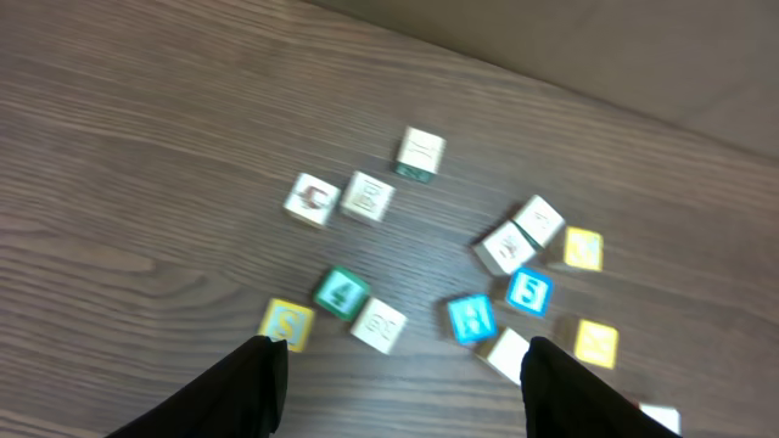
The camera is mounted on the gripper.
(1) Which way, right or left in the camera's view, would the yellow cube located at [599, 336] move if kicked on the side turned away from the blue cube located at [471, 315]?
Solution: Left
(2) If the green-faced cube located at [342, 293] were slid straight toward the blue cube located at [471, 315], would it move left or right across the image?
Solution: Right
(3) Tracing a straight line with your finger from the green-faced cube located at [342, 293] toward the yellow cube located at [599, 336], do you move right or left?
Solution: Right
